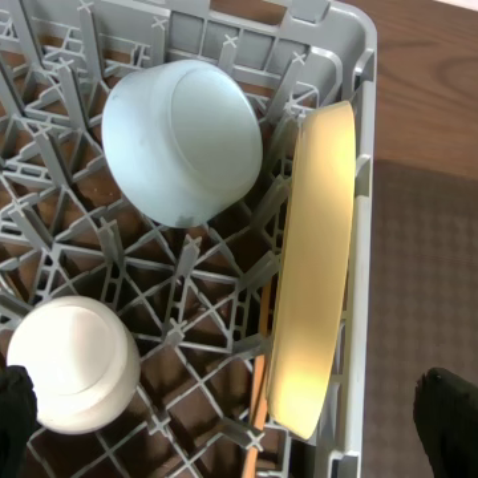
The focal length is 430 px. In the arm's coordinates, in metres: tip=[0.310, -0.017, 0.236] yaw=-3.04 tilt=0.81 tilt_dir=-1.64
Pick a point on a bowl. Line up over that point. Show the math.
Bowl: at (182, 140)
Spot straight below the gripper: (159, 391)
Error right in the picture ~ 0.000 m
Error up in the picture ~ 0.144 m
Picture right, in the arm's axes = (cos(yaw), sin(yaw)) = (cos(-3.04), sin(-3.04)) = (-0.995, -0.101)
Picture up, in the arm's axes = (-sin(yaw), cos(yaw)) = (0.101, -0.995)
Move = error right * picture right + error up * picture up = 0.000 * (-0.995, -0.101) + 0.144 * (0.101, -0.995) = (0.015, -0.143) m
Goal = tip + move = (0.310, -0.017) + (0.015, -0.143) = (0.325, -0.160) m
Distance to move = sqrt(0.015**2 + (-0.143)**2) = 0.144 m
Lined up already (within 0.02 m)? 0.144 >= 0.02, so no
